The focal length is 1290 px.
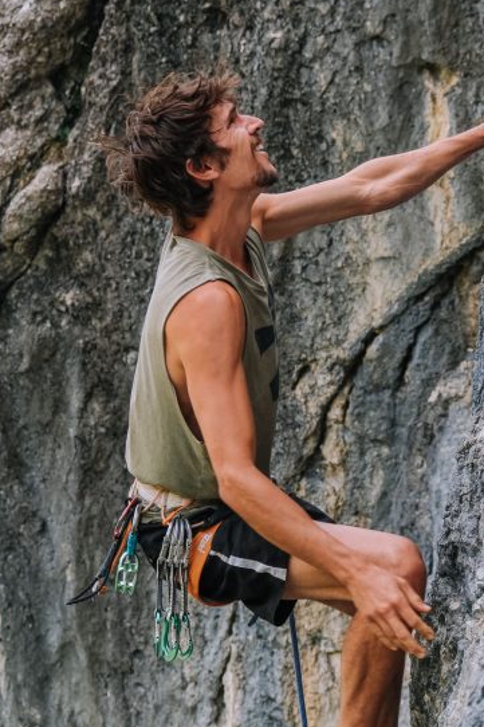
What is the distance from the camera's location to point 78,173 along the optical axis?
7302 mm

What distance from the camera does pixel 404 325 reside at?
686cm

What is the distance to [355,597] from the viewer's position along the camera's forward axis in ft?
13.3

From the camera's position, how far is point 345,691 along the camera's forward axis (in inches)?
175

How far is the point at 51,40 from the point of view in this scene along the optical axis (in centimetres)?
732

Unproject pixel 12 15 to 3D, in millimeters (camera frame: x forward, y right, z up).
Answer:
(7402, -1280, 1948)

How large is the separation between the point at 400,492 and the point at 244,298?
258cm

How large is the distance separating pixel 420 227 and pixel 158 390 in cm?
270

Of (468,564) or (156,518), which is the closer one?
(468,564)

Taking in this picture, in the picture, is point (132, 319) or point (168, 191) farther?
point (132, 319)

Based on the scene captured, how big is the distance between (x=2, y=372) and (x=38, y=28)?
199 centimetres

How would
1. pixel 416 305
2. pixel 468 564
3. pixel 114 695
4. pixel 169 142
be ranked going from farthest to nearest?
pixel 114 695, pixel 416 305, pixel 169 142, pixel 468 564

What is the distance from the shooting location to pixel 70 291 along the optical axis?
7.57m

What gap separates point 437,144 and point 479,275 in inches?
50.9

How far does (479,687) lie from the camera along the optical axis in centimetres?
310

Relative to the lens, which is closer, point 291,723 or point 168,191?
point 168,191

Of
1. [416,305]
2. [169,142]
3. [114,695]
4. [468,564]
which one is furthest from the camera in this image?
[114,695]

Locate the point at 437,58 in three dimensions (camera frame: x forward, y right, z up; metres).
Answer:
(6.62, 1.00, 1.56)

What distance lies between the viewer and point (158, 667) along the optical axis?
7.81 meters

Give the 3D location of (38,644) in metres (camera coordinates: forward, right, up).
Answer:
(8.25, -1.30, -1.79)

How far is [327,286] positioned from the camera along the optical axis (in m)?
7.01

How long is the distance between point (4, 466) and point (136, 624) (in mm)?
1264

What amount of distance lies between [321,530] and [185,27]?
376cm
